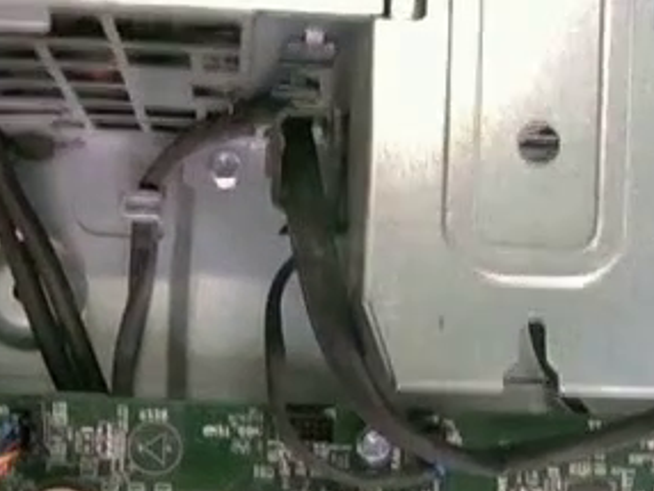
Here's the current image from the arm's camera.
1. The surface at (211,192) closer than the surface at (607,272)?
no
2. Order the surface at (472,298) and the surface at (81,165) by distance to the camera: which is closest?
the surface at (472,298)
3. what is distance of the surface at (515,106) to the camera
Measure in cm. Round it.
13 cm
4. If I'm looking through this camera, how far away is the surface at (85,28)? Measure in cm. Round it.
14 cm
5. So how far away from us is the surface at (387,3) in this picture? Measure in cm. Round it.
14 cm
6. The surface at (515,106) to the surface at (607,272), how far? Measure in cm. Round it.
3 cm
